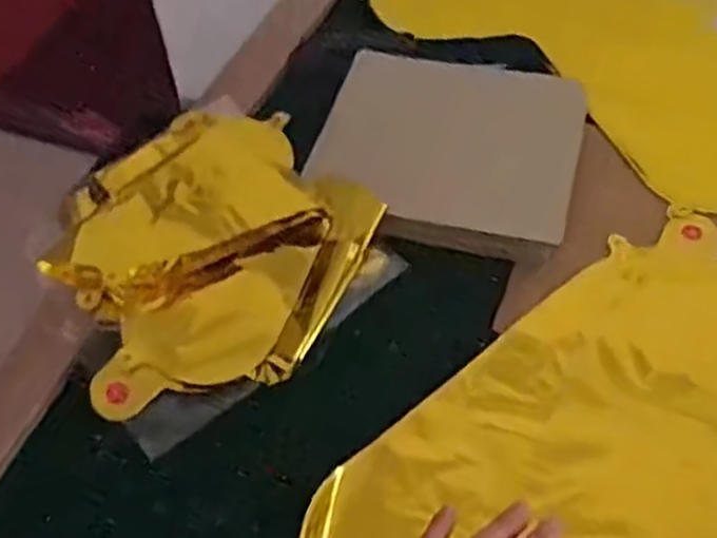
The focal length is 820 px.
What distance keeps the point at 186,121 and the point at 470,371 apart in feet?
1.017

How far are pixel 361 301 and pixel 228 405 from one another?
0.405ft

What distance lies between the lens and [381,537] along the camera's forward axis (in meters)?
0.508

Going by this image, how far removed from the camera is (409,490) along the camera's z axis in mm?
525

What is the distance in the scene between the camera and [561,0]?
80.9 cm

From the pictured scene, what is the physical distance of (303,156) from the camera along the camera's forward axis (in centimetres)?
66.9

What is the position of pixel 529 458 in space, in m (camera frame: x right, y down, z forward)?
(0.113, 0.125, 0.541)

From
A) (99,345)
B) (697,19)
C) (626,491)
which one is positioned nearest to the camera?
(626,491)

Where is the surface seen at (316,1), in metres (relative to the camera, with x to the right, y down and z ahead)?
(-0.041, -0.264, 0.812)

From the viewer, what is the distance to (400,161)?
674 millimetres

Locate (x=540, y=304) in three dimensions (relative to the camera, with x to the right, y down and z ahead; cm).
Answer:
(13.3, 2.6, 59.9)

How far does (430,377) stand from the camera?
60.9 centimetres

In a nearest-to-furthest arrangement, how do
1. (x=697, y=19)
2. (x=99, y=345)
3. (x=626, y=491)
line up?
(x=626, y=491) → (x=99, y=345) → (x=697, y=19)

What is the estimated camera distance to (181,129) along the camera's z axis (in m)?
0.668

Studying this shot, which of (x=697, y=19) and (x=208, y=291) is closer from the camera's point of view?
(x=208, y=291)

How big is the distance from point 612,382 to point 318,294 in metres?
0.214

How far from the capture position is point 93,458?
0.545m

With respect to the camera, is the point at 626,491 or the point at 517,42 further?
the point at 517,42

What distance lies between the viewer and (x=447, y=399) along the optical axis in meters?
0.560

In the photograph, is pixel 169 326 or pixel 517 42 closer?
pixel 169 326

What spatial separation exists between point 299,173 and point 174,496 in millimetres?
262

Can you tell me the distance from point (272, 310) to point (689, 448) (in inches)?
11.76

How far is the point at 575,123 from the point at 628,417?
0.254 meters
